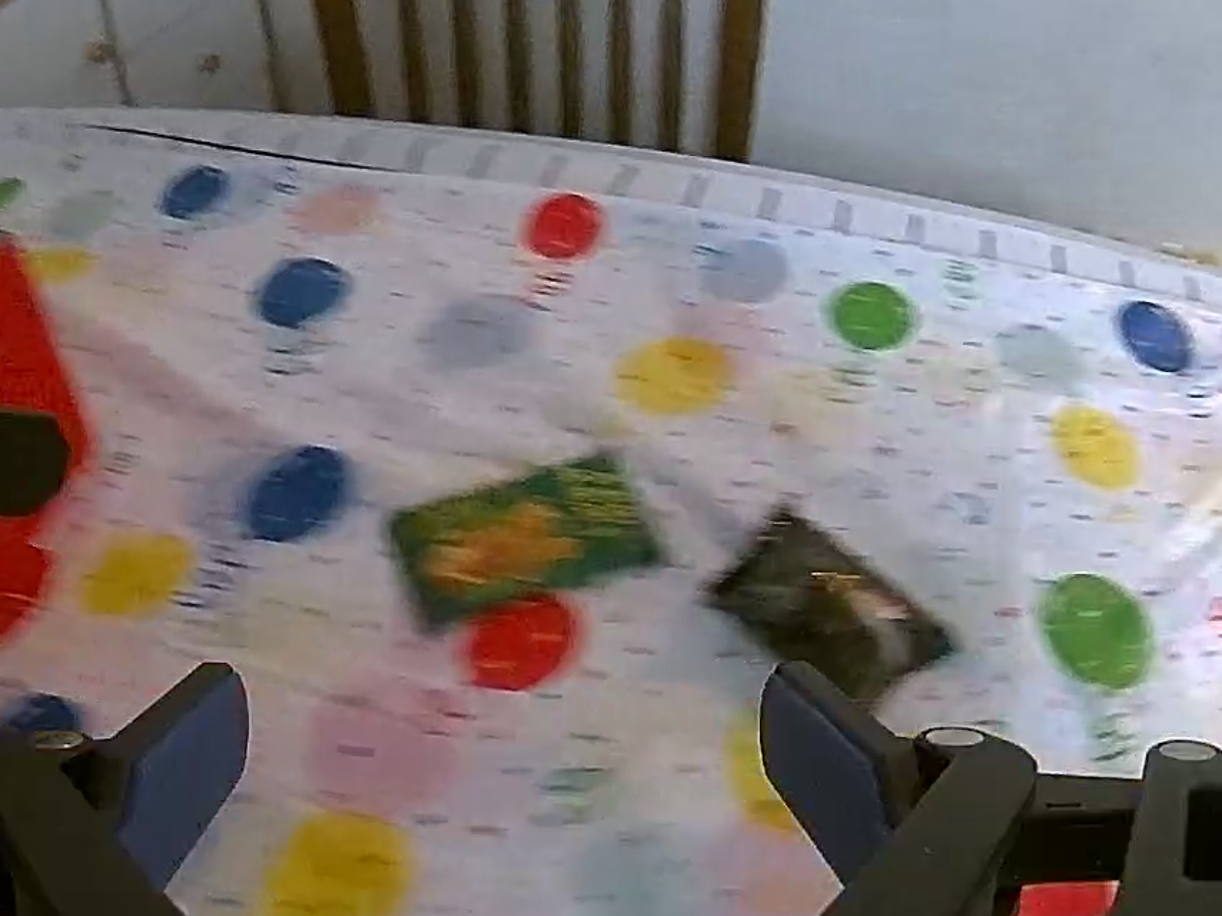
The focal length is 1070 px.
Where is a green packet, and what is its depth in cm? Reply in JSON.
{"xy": [560, 528], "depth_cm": 36.5}
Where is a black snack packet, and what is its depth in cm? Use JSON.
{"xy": [814, 606], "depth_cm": 31.6}
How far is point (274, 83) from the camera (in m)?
1.318
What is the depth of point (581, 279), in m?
0.486
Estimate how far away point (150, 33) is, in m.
1.058
